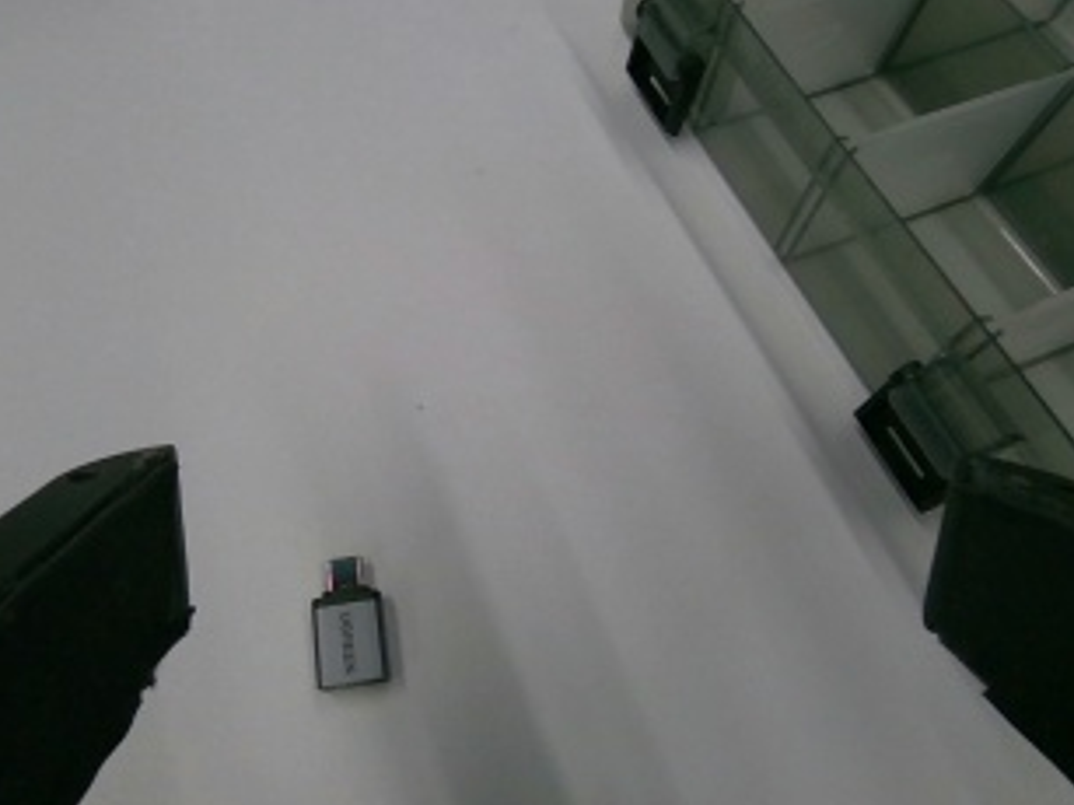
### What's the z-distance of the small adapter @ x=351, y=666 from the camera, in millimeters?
I'd say 154 mm.

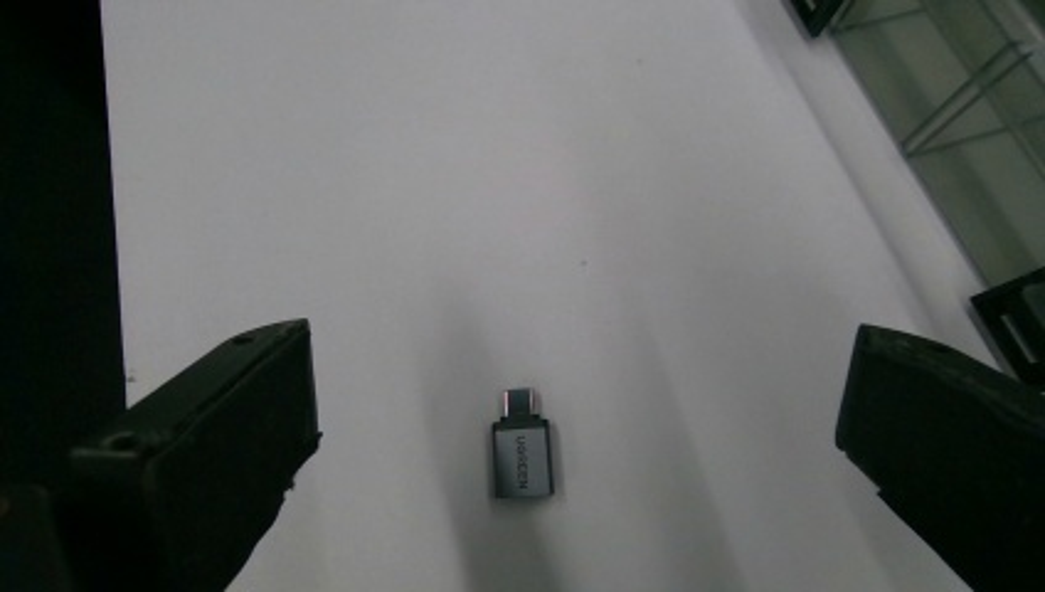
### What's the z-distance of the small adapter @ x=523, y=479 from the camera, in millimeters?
I'd say 130 mm.

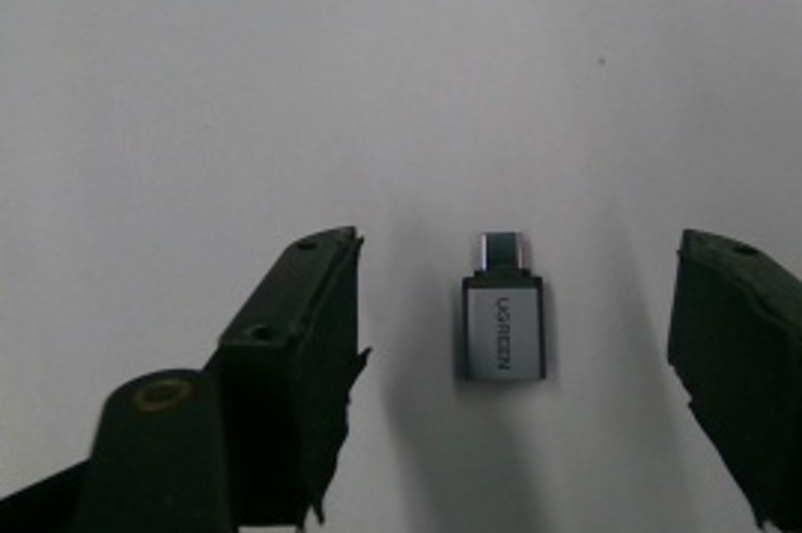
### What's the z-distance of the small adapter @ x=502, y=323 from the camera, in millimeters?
I'd say 114 mm.

